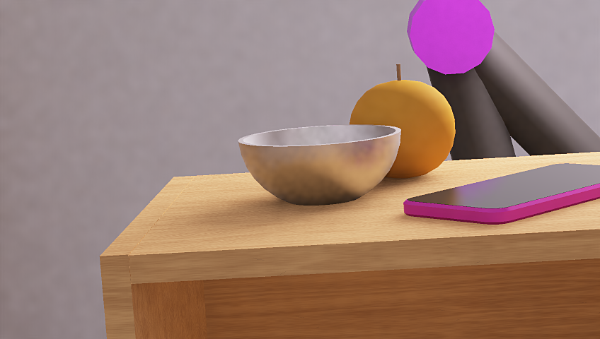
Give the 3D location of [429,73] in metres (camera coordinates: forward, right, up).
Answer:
(1.415, 0.126, 0.093)

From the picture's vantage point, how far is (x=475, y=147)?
140.1 cm

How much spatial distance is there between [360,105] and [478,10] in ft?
1.66

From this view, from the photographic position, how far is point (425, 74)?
11.892 ft

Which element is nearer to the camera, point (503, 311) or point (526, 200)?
point (526, 200)

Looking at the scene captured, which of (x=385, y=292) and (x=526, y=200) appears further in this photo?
(x=385, y=292)

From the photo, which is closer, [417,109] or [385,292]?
[417,109]

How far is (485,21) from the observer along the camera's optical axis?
4.493ft

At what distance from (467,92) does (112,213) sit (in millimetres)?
2876

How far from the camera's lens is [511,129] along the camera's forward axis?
141.3 centimetres

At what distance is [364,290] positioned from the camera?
980 mm

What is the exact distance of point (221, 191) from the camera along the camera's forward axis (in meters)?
0.90

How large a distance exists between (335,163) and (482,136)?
24.43 inches

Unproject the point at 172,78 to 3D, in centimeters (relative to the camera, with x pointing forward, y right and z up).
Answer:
(400.1, -35.1, 25.2)

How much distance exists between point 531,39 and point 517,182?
272.2 cm

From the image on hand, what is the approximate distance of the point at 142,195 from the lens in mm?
4113

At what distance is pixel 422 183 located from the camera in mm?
878
